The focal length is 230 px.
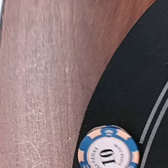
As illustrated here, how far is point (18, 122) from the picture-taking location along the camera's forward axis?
173 millimetres

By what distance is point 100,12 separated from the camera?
6.61 inches

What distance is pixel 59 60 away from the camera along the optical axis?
171 mm

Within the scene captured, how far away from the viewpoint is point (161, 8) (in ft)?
0.53

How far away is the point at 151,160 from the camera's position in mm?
163

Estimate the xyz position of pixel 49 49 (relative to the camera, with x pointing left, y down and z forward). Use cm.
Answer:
(2.6, -2.5, 17.1)

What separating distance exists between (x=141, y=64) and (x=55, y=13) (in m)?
0.07

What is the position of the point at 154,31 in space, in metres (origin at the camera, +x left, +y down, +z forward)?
(-0.052, -0.038, 0.162)

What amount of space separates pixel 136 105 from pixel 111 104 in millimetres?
18

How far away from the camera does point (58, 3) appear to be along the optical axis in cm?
17.1

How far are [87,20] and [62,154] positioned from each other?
10.2cm

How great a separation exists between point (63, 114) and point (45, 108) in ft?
0.05

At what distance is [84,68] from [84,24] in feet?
0.11

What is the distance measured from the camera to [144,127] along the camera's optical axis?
0.16 meters

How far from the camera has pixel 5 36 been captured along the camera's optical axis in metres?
0.17

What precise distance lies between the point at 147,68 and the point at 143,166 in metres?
0.07

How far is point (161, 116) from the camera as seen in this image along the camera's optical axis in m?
0.16

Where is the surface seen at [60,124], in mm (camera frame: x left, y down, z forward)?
(18, 30, 171)
